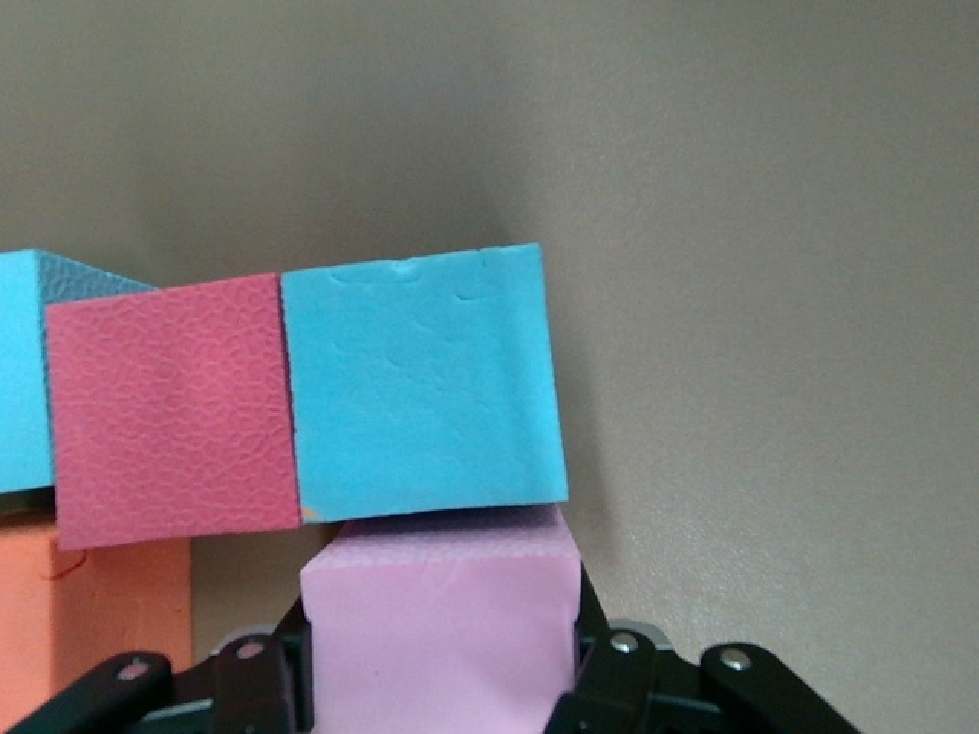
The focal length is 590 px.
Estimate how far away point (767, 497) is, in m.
0.18
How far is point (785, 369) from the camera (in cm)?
18.4
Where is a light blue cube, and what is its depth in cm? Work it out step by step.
Pixel: (426, 398)
Edges: (292, 398), (550, 372)
Span in pixels = sqrt((550 - 292)^2 + (398 - 372)^2) = 259 px
Real span ≈ 5.9 cm
Depth = focal length * real span / span in pixels = 590 * 5.9 / 259 = 13.4 cm
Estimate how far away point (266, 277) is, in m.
0.14
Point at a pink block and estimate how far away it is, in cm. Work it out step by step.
Pixel: (172, 383)
Edges: (158, 292), (180, 535)
Span in pixels = sqrt((180 - 158)^2 + (535 - 292)^2) = 244 px
Real span ≈ 5.8 cm
Depth = focal length * real span / span in pixels = 590 * 5.8 / 244 = 14.0 cm
